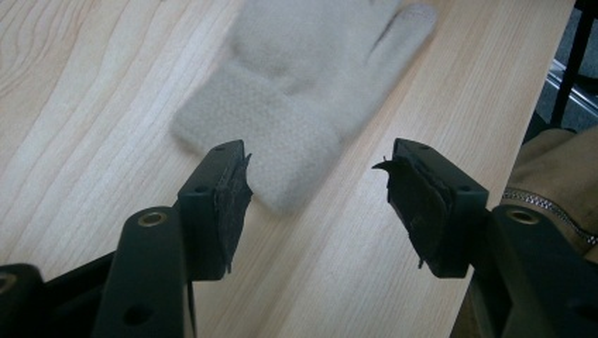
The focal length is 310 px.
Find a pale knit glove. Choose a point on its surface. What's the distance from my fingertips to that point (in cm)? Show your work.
Where the fingertips would meet: pixel (326, 186), depth ≈ 11.2 cm
Pale knit glove: pixel (291, 96), depth ≈ 15.6 cm
Ahead = object depth - fingertip depth = 15.6 - 11.2 = 4.4 cm
Right of the fingertips ≈ -1.4 cm
Down from the fingertips ≈ -4.3 cm
Straight-line distance = √(ahead² + right² + down²) = √(4.4² + (-1.4)² + (-4.3)²) = 6.3 cm
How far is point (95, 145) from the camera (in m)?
0.15
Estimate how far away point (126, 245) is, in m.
0.07
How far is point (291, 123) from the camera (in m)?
0.15
